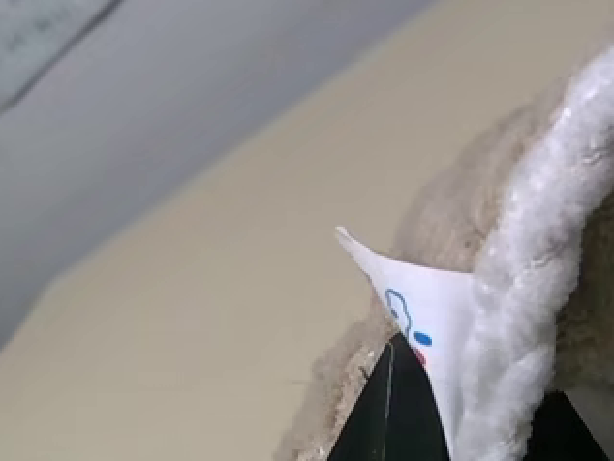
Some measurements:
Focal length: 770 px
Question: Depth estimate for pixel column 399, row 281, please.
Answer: around 0.3 feet

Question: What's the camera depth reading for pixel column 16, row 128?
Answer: around 4.8 feet

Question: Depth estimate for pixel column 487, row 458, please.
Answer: around 0.3 feet

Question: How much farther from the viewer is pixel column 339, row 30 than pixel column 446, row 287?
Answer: around 3.7 feet

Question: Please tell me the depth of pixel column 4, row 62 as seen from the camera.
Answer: around 4.5 feet

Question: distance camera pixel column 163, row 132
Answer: around 4.6 feet

